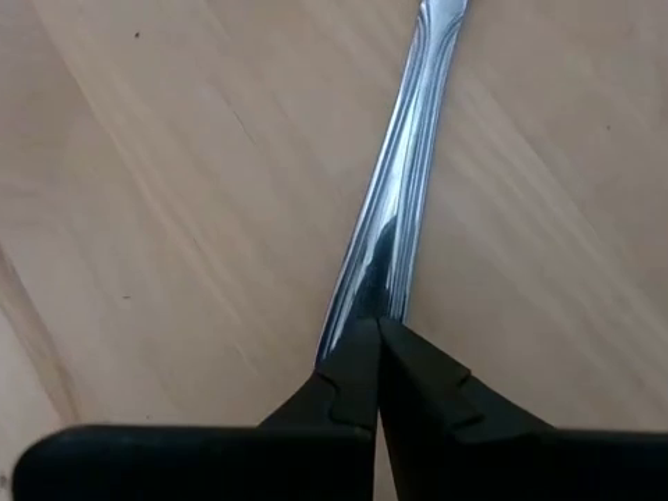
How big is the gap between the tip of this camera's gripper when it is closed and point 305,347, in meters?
0.018

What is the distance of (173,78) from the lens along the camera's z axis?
0.125 m

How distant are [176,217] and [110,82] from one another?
0.148 ft

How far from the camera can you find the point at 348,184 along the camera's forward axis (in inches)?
4.51

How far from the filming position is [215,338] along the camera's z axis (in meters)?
0.116

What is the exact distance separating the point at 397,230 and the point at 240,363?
52mm

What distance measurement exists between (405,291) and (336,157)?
0.038 metres

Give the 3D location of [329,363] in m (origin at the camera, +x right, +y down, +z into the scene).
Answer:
(-0.001, 0.019, 0.076)

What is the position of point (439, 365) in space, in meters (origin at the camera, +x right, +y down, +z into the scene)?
(0.018, 0.020, 0.077)

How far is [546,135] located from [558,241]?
0.085 feet

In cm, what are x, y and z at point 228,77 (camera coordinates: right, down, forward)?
(-2.9, -4.7, 12.2)

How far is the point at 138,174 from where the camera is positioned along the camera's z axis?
0.404ft

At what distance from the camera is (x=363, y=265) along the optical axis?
11.0cm

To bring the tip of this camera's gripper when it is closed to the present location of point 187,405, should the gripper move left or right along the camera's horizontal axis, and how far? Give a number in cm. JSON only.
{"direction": "left", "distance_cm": 4.8}

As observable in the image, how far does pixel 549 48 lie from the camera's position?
0.111m

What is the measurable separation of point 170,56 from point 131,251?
0.182 ft

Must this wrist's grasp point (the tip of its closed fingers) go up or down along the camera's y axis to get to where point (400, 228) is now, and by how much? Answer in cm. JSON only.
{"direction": "up", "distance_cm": 2.4}

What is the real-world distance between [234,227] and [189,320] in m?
0.027

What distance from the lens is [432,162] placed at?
112 mm

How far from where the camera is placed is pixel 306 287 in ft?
0.369

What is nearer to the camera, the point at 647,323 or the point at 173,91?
the point at 647,323

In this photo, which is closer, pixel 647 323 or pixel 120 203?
pixel 647 323

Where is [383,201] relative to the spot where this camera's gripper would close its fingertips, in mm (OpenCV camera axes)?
(2, -32, 3)

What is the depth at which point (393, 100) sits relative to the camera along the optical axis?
11.5 cm
